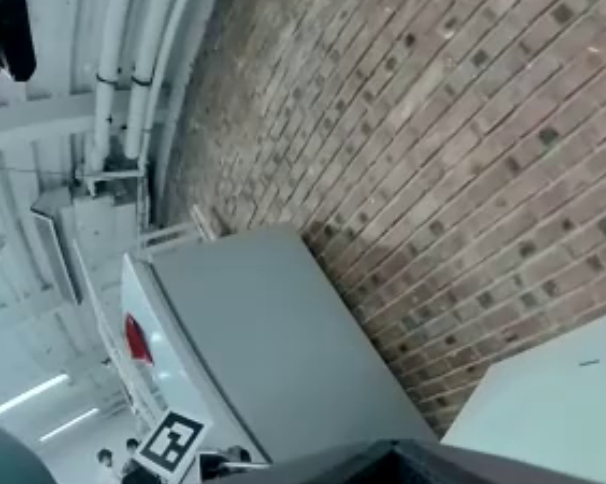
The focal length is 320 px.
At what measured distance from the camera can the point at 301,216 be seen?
4.044ft

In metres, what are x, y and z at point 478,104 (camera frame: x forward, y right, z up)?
(0.662, 0.388, 0.334)

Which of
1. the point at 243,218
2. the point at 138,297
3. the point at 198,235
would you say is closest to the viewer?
the point at 138,297

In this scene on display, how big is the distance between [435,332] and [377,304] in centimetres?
22.6

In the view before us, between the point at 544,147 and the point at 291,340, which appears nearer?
the point at 544,147

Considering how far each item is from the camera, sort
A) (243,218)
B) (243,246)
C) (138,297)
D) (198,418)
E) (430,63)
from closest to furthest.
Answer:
(198,418) < (430,63) < (138,297) < (243,246) < (243,218)

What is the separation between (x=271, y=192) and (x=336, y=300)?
0.525m

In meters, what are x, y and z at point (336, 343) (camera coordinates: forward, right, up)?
(0.976, 0.095, -0.311)

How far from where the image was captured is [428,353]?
3.076 feet

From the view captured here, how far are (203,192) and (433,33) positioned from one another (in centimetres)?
140.8

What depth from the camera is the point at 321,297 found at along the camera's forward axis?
1.055 meters

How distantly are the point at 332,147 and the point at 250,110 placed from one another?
47.2 cm

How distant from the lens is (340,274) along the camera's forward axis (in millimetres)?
1157

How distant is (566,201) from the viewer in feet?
1.815

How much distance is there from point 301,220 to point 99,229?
1.721 meters

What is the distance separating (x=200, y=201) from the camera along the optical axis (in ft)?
6.099

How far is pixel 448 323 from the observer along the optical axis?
0.859 metres

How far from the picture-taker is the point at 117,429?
3.009 metres

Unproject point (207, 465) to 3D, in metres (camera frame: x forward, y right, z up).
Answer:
(0.247, -0.091, -0.185)

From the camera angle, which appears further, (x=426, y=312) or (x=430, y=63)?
(x=426, y=312)

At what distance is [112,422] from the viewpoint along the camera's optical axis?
3056 millimetres

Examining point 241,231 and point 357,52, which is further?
point 241,231

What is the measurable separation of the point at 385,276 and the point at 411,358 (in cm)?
29.7
